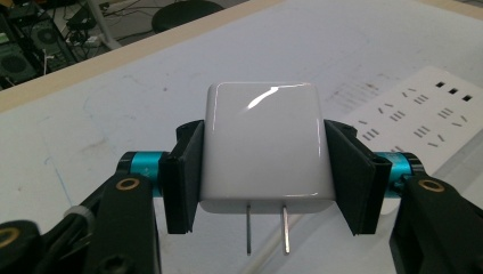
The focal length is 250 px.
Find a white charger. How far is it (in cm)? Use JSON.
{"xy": [267, 174], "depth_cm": 7.7}
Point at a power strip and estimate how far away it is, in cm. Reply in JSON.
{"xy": [422, 120], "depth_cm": 24.0}
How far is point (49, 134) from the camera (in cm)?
27.6
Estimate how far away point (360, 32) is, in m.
0.415
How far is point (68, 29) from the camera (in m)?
1.752
